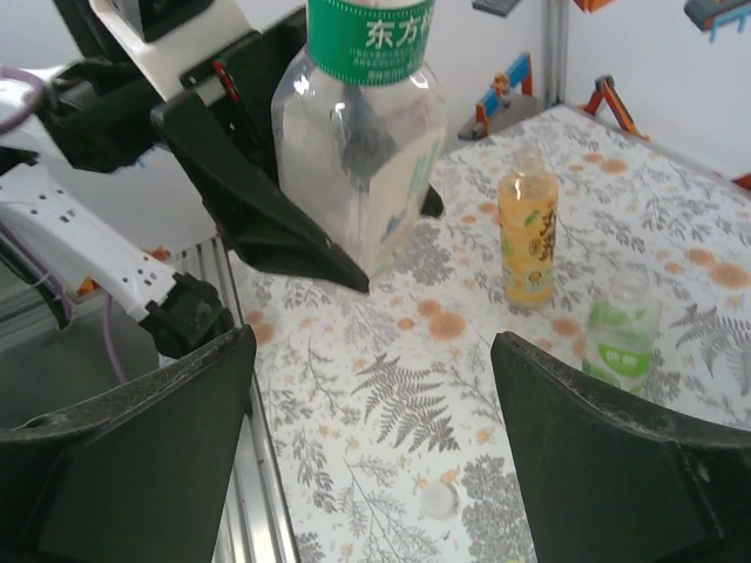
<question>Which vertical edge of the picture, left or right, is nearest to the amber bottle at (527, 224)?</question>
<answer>right</answer>
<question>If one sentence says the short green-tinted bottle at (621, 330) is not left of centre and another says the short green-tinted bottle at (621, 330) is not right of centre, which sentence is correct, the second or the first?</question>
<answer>the first</answer>
